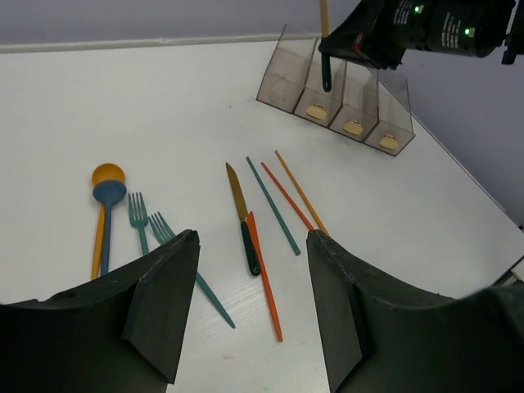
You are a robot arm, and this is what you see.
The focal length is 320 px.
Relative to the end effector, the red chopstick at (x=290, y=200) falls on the right.
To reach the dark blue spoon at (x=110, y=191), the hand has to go left.
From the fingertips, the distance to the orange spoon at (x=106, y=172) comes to 36.0 centimetres.
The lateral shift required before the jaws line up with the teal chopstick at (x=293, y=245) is 4.9 centimetres right.
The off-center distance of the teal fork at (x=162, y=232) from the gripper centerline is 12.8 centimetres left.
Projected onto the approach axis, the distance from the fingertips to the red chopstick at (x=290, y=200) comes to 24.6 centimetres.
